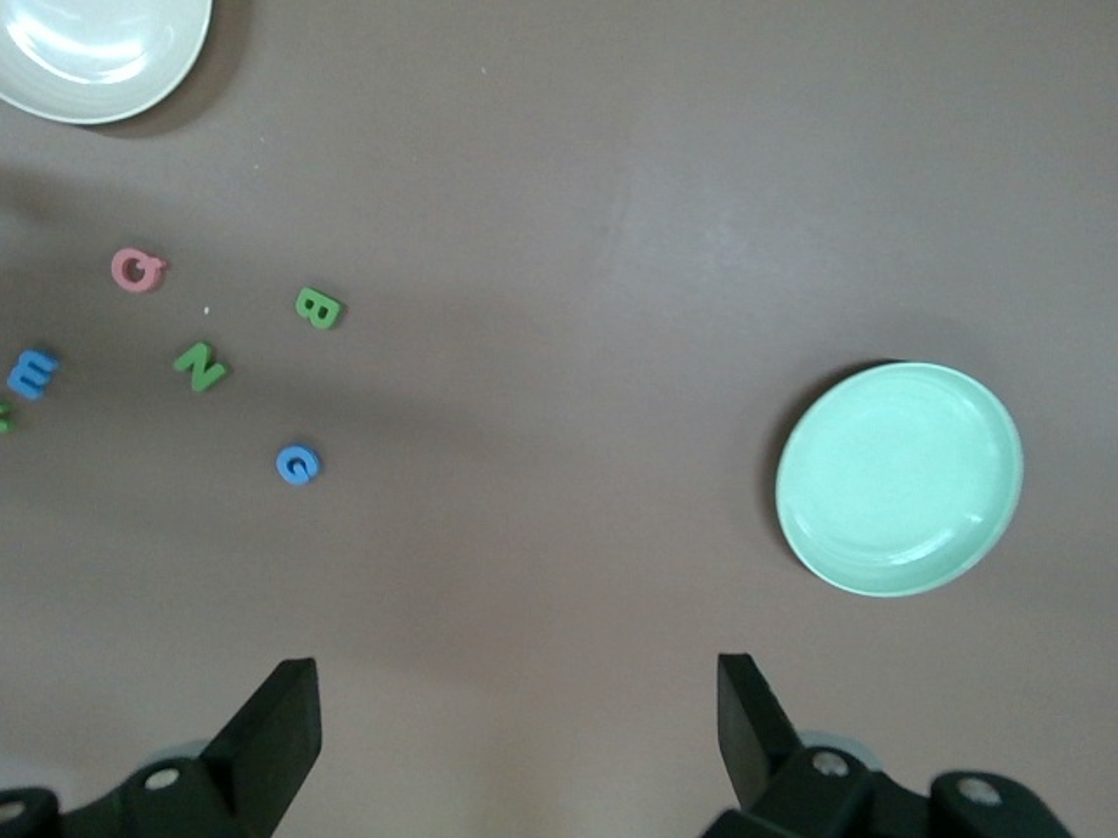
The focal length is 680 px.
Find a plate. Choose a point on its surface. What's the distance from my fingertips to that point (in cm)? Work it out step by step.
Where the fingertips would meet: at (518, 667), depth ≈ 16.4 cm
Plate: at (902, 467), depth ≈ 55.7 cm
Forward = object depth − fingertip depth = 55.7 − 16.4 = 39.3 cm
Right of the fingertips ≈ 29.2 cm
Down from the fingertips ≈ -2.2 cm
Distance = √(forward² + right² + down²) = √(39.3² + 29.2² + (-2.2)²) = 49.0 cm
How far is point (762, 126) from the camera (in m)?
0.50
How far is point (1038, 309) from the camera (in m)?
0.53
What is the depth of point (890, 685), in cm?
60.7
